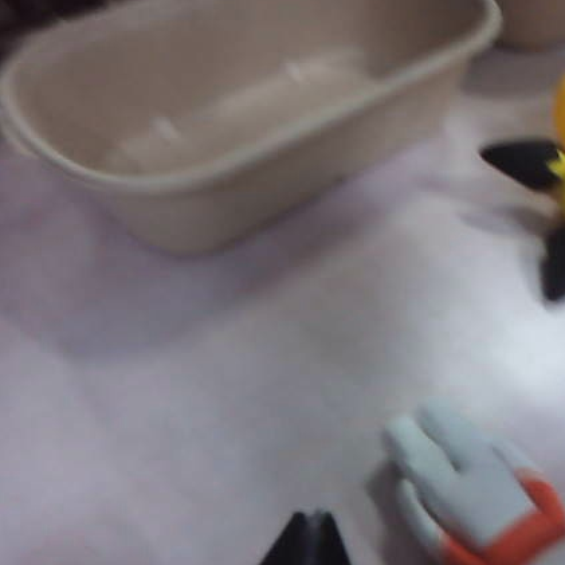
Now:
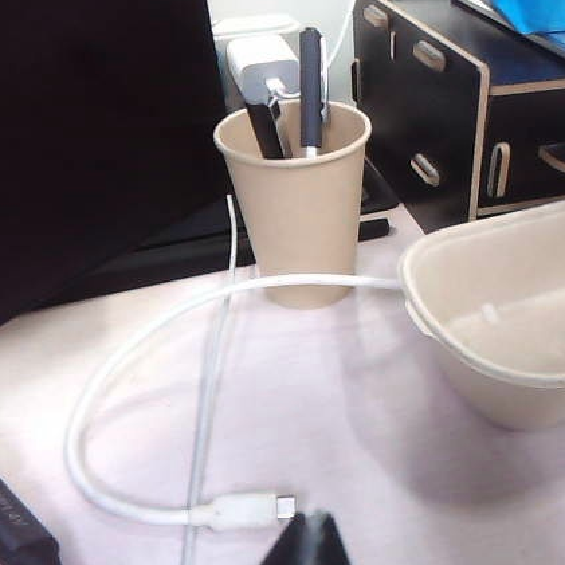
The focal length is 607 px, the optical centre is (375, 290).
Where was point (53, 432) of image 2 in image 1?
out of view
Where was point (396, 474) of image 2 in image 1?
[44, 338]
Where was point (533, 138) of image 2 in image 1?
out of view
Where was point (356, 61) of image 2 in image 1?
out of view
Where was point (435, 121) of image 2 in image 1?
out of view
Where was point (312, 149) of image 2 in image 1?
out of view
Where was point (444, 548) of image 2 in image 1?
[102, 405]
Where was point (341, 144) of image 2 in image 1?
out of view
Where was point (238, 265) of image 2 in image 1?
out of view
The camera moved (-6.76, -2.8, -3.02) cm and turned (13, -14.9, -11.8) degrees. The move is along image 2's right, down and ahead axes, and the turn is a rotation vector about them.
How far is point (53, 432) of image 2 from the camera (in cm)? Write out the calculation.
In image 1: out of view, so can't triangulate
Estimated depth ≈ 26.4 cm
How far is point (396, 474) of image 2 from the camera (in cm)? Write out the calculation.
In image 1: (44, 338)
Lens distortion: small
Corrected for the turn = (44, 338) rotated by (-13, 14.9, 11.8) degrees = (204, 419)
Shift in x = 204 − 396 = -192 px
Pixels from centre = 204 − 375 = -171 px
Depth = (focal length × move right − pixels from centre × move ahead) ÷ shift = (607 × (-6.76) − (-171) × (-3.02)) ÷ (-192) = (-4103.32 − 516.42) ÷ (-192) = -4619.74 ÷ (-192) = 24.1 cm
